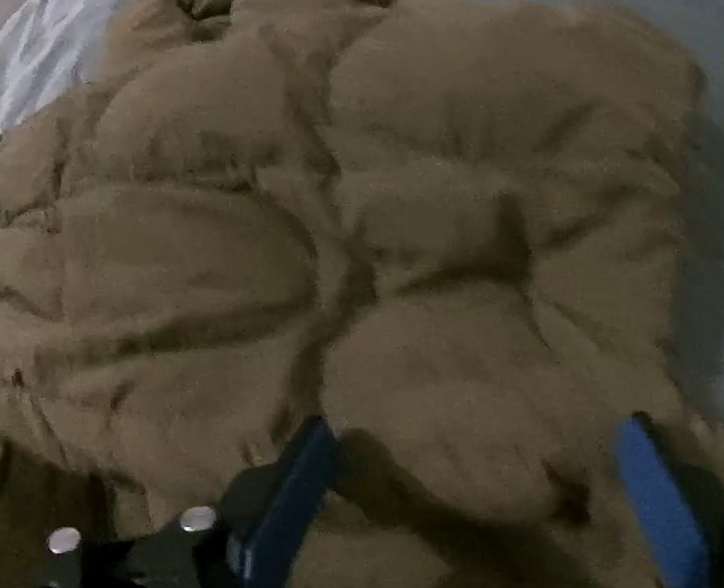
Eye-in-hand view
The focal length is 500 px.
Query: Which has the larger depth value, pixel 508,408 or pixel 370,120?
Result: Pixel 370,120.
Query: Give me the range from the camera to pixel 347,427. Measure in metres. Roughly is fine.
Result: Roughly 0.14 m.
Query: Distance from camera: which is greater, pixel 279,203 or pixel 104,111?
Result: Pixel 104,111.
